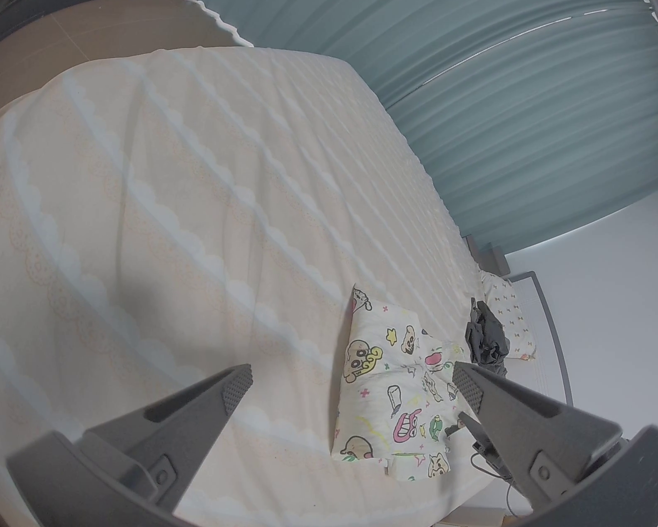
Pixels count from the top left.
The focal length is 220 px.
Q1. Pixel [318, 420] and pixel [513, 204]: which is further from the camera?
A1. pixel [513, 204]

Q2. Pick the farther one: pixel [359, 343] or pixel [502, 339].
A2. pixel [502, 339]

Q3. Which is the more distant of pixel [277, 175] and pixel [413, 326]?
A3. pixel [413, 326]

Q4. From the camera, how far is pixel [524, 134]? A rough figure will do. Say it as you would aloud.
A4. thirty-seven inches

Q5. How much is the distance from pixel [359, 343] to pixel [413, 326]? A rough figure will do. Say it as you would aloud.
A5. five inches

